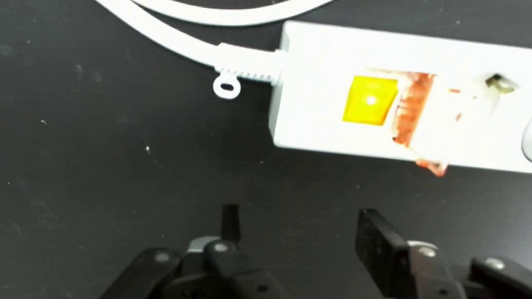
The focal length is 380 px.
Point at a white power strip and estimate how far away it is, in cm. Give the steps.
Location: (318, 115)
Edges: (316, 150), (338, 26)
Apparent span = √((338 - 316)² + (150 - 26)²) = 126 px
True span ≈ 5.8 cm
Distance = focal length × true span / apparent span = 380 × 5.8 / 126 = 17.5 cm
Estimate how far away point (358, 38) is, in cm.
15.8
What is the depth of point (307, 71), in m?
0.160
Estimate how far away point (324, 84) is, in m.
0.162
